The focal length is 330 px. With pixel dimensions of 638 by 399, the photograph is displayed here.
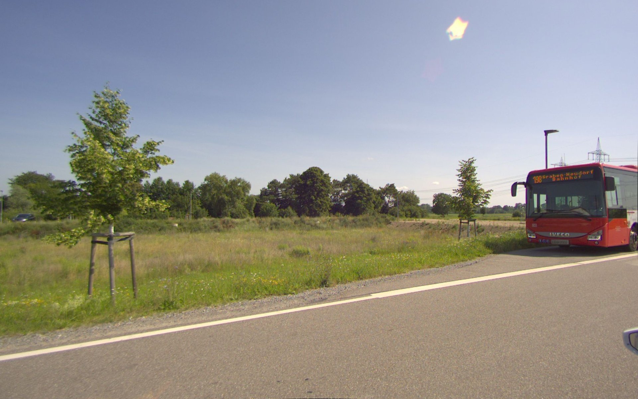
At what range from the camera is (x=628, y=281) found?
21.1 feet

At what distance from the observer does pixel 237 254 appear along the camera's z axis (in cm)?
2239

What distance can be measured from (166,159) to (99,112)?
1.48 metres

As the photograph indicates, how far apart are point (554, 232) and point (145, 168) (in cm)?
1294

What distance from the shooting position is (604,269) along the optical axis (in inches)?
304

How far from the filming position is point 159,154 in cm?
625

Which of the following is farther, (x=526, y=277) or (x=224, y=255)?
(x=224, y=255)

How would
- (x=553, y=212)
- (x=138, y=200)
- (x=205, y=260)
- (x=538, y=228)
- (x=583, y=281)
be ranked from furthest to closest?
(x=205, y=260), (x=538, y=228), (x=553, y=212), (x=583, y=281), (x=138, y=200)

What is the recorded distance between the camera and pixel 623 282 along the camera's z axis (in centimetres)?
637

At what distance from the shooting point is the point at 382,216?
6648cm

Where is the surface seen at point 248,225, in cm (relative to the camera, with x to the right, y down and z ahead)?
(-1120, 346, 5015)

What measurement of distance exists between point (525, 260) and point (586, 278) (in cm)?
202

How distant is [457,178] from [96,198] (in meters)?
14.9

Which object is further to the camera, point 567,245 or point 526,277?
point 567,245

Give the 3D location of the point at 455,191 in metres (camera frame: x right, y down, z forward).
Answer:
(6.52, -0.52, 15.94)

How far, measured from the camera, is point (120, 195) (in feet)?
20.5

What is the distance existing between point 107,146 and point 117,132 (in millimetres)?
334

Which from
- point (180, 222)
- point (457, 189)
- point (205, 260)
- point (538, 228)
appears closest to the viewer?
point (538, 228)

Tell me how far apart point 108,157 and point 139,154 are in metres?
0.57

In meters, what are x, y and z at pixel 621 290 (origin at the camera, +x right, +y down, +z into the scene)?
(5.24, 1.49, 5.72)

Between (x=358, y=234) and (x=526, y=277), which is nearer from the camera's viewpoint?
(x=526, y=277)

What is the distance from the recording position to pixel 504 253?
10471 mm

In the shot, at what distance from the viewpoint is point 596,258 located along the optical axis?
30.2 ft
